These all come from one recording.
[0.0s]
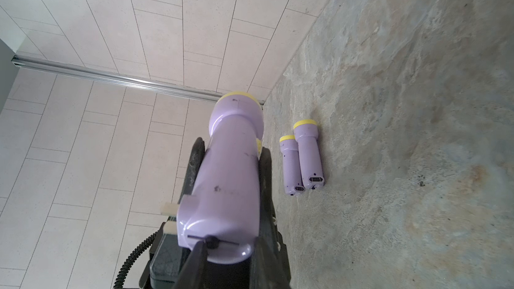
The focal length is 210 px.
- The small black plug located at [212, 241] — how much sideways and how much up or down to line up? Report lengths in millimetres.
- Left by 8 millimeters; up by 2 millimeters
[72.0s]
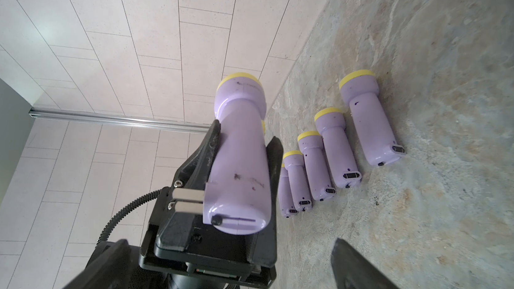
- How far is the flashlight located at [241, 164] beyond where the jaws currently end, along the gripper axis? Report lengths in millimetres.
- 50 millimeters
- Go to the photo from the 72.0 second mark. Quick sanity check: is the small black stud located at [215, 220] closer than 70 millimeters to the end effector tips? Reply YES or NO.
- YES
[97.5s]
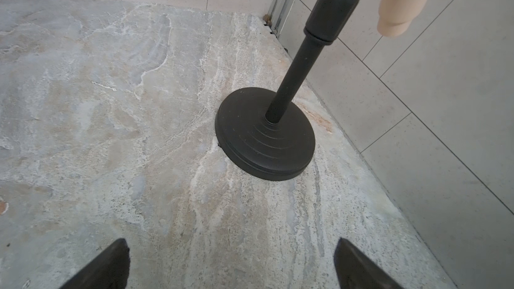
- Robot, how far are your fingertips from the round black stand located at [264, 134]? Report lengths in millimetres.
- 145 millimeters
